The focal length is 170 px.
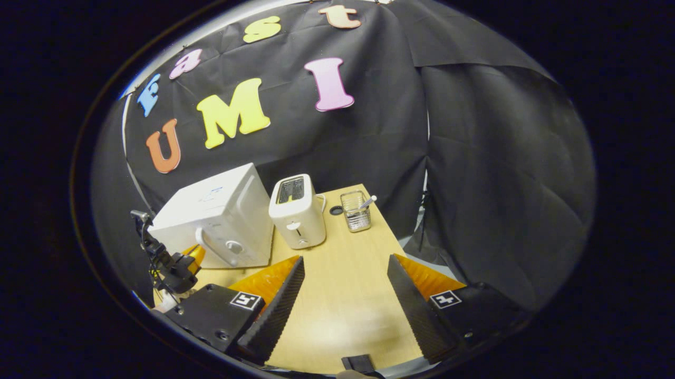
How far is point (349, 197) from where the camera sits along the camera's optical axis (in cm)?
53.8

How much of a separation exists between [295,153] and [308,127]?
15.0 centimetres

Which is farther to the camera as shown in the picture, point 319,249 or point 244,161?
point 244,161

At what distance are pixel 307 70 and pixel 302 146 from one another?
0.418m

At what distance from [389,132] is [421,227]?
2.836 ft

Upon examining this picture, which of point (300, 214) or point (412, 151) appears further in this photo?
point (412, 151)

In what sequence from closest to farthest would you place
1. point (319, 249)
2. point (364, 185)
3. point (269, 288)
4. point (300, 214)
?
point (269, 288), point (300, 214), point (319, 249), point (364, 185)

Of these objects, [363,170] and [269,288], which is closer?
[269,288]

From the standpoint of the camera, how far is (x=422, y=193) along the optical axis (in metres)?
0.987

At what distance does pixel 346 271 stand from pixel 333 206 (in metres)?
0.312

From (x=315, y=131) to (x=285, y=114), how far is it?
16.4 centimetres

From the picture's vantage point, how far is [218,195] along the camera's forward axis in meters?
0.357

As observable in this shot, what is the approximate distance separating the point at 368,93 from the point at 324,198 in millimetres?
570

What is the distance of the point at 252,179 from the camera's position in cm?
49.5

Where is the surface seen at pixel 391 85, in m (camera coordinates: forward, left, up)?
(0.597, -0.240, 0.575)

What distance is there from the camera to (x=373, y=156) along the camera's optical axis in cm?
78.6

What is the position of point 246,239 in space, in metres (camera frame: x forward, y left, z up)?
(0.356, 0.232, -0.127)

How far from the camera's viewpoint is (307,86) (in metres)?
0.575

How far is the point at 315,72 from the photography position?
0.535 m

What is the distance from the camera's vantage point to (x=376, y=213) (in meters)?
0.564

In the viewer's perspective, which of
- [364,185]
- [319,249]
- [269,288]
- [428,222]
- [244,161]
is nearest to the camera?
[269,288]

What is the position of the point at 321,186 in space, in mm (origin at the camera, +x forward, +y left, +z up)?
(835, 92, 45)

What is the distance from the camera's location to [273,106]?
1.975 ft
